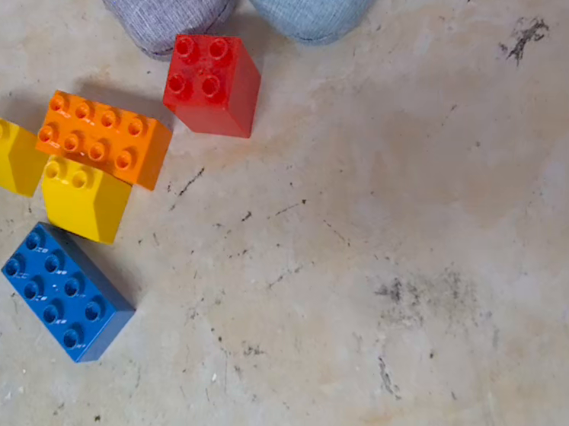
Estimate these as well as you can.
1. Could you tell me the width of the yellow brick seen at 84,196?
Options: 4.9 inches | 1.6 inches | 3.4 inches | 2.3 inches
1.6 inches
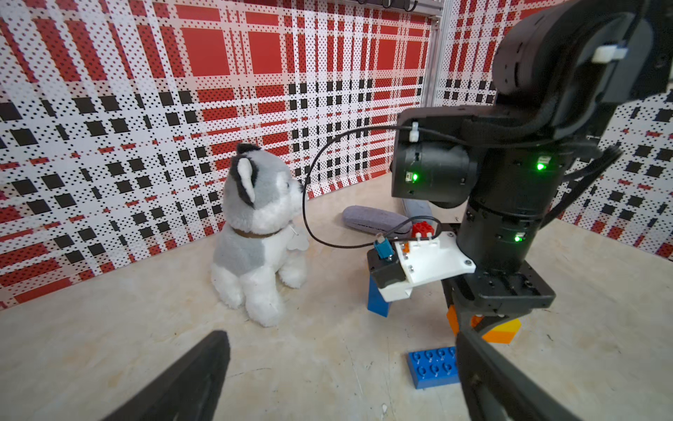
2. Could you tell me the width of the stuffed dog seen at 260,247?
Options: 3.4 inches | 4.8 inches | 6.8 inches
4.8 inches
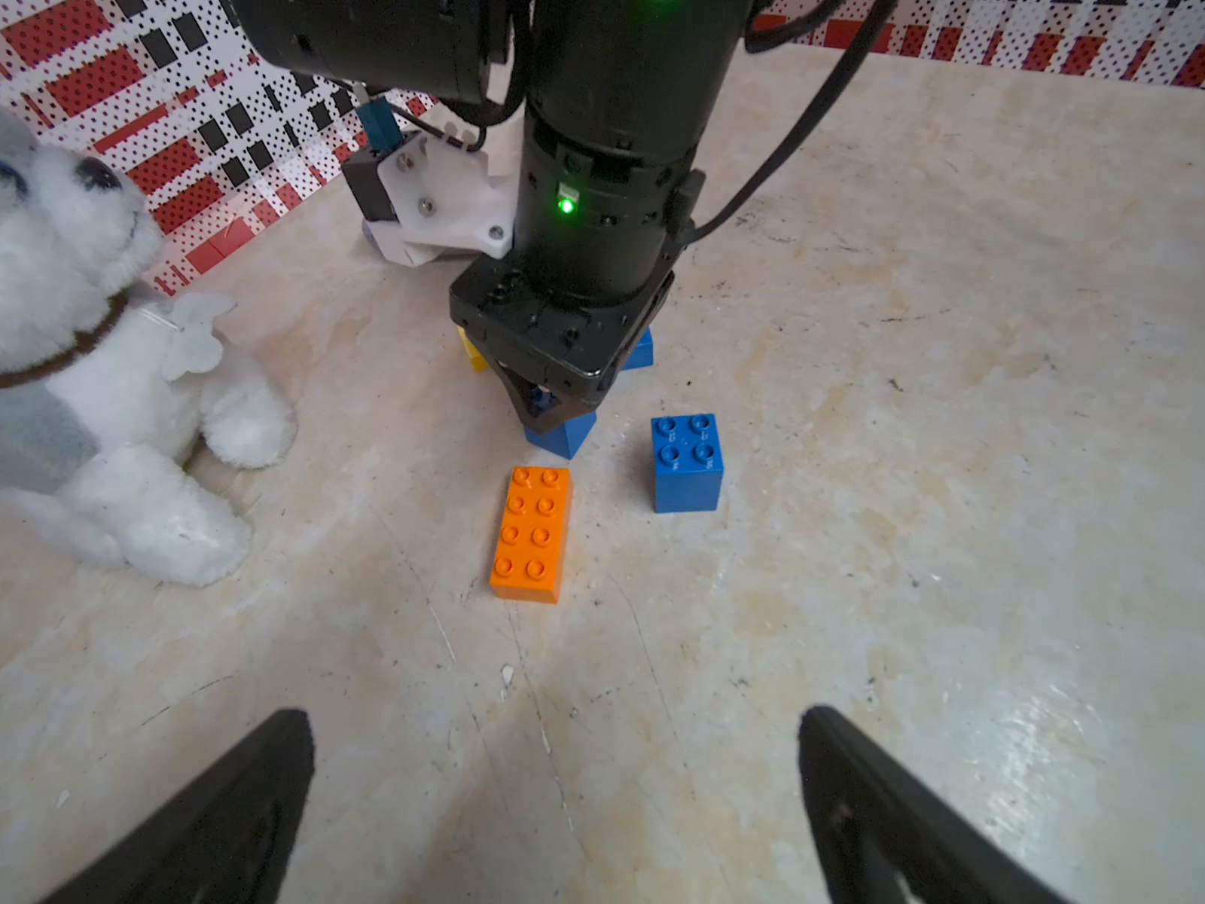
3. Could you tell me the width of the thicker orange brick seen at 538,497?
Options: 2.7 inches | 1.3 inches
1.3 inches
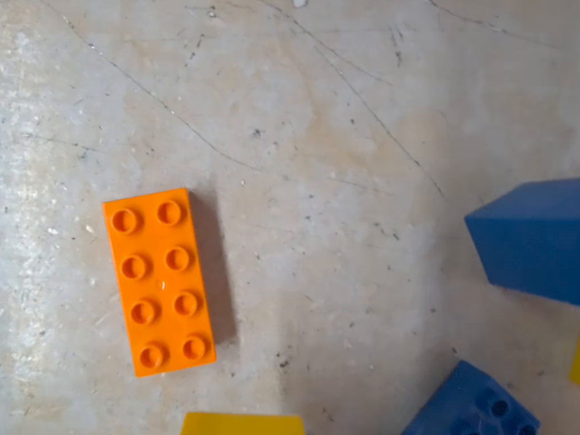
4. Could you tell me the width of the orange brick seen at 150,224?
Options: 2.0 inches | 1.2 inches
1.2 inches
